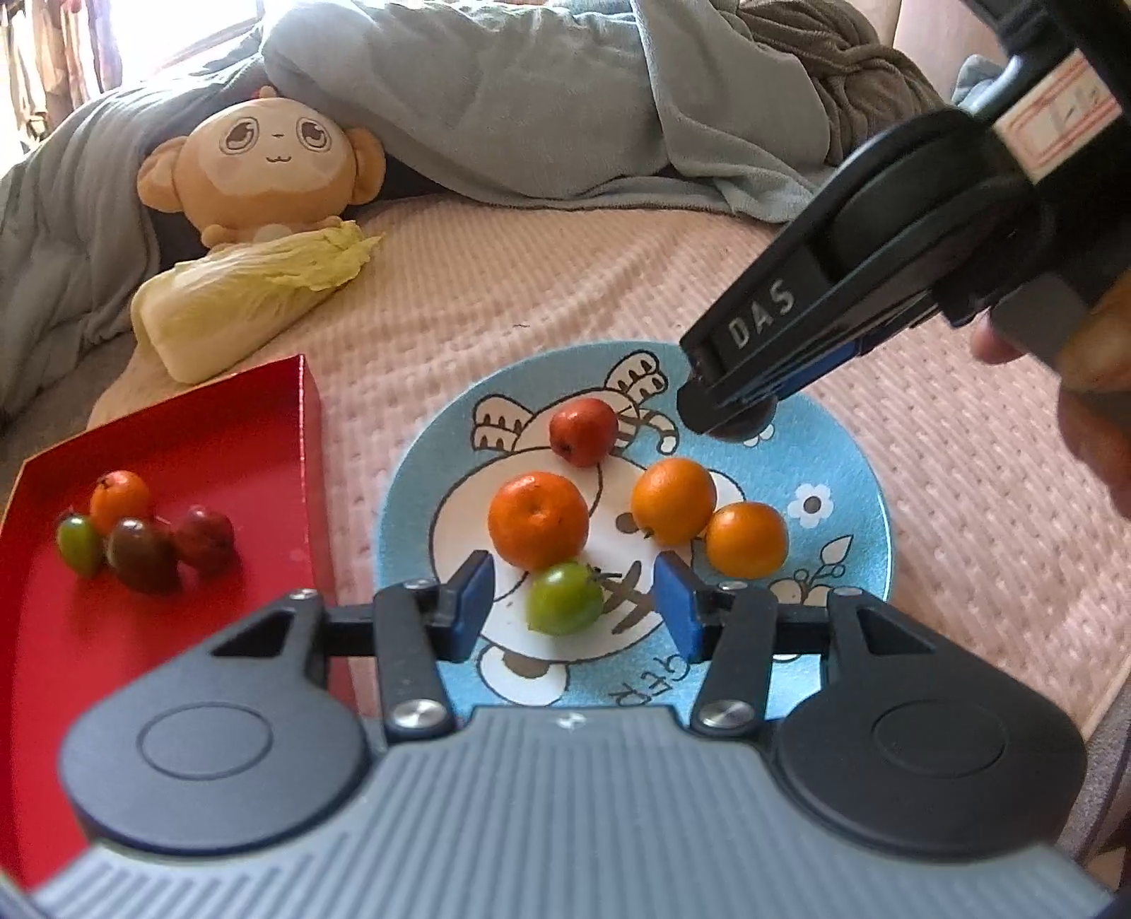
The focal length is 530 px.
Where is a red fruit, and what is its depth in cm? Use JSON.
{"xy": [583, 429], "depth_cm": 23.0}
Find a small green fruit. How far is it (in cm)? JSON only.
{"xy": [567, 598], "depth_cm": 17.5}
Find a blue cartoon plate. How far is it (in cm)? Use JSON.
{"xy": [803, 467], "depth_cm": 22.2}
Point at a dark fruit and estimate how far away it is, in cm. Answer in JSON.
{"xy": [139, 550], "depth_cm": 17.4}
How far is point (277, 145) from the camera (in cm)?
34.1
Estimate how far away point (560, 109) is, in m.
0.415
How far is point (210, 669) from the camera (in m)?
0.060
